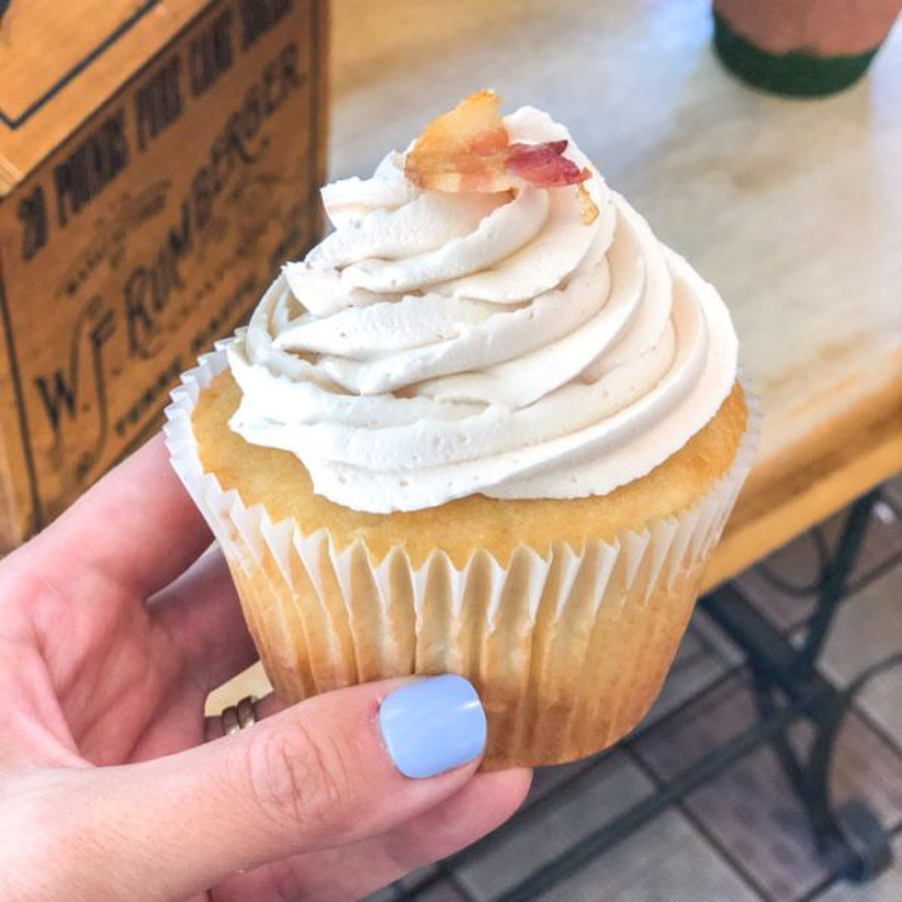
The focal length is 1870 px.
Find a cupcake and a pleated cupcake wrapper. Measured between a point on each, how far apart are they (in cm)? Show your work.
Cupcake: at (474, 441), depth ≈ 22.9 cm
Pleated cupcake wrapper: at (472, 614), depth ≈ 24.1 cm
Difference across the image ≈ 2.2 cm
Depth difference = 24.1 - 22.9 = 1.2 cm
Straight-line distance = sqrt(difference across the image^2 + depth difference^2) = sqrt(2.2^2 + 1.2^2) = 2.5 cm
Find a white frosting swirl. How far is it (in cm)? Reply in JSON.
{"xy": [481, 343], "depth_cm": 23.1}
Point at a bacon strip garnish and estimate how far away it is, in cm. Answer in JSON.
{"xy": [487, 155], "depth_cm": 23.4}
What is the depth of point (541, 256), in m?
0.236
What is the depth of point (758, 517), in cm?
33.1
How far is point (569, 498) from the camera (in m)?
0.233
